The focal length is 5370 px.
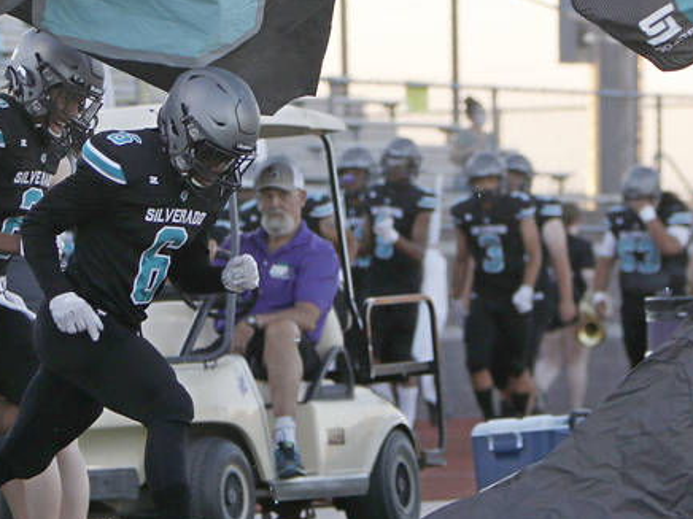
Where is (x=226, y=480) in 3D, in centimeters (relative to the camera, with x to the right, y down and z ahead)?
(-56, 103, 2508)

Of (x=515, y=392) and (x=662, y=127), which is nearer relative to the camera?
(x=515, y=392)

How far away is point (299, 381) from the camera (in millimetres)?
26431

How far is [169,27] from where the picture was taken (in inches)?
665

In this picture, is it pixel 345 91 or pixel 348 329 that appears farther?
pixel 345 91

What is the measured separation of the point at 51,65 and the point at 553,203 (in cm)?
2337

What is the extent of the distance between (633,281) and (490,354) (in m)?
2.32

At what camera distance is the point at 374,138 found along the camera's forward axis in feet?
177

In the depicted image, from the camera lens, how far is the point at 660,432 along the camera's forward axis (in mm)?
15969

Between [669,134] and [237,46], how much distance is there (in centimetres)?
3660

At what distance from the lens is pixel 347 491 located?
26644 mm

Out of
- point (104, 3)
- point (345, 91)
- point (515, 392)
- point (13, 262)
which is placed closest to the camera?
point (104, 3)

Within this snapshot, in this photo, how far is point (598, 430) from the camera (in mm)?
16151

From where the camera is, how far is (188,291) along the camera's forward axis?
18466 mm

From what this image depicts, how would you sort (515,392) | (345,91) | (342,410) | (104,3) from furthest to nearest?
(345,91) > (515,392) > (342,410) > (104,3)

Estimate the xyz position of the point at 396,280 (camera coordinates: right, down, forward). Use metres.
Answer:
(0.34, 0.14, 37.01)

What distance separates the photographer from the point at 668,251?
40614 millimetres

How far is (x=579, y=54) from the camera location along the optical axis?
169 ft

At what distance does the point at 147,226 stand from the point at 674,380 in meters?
2.14

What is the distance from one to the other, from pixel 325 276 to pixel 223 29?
397 inches

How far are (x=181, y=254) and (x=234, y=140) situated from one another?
1091 millimetres

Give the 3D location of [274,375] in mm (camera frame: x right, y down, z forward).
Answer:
(-353, 566, 26243)
